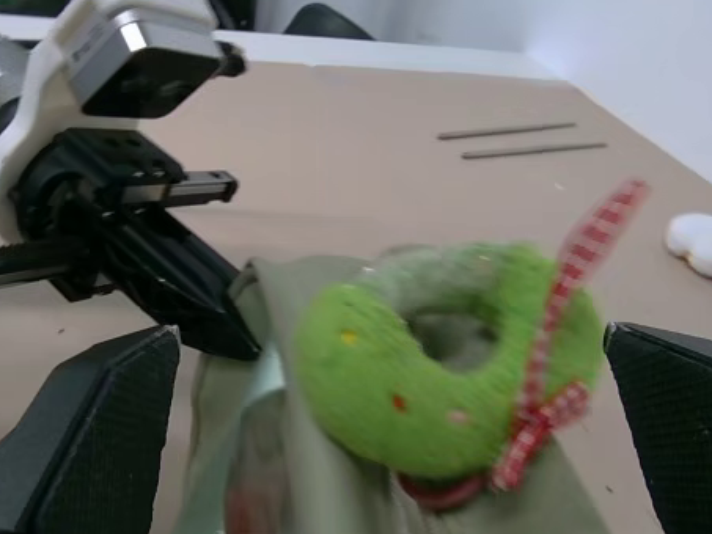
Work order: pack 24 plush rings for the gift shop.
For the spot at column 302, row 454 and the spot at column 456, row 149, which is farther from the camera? I'd go with the spot at column 456, row 149.
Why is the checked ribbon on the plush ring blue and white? The ribbon isn't blue and white; it is red and white.
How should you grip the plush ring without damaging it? Close your fingers gently around its soft, padded body and avoid tugging on the ribbon.
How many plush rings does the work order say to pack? 24 plush rings
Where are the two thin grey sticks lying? They are lying side by side on the beige tabletop, towards the back.
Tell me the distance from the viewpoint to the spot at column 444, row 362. 131 millimeters or so.
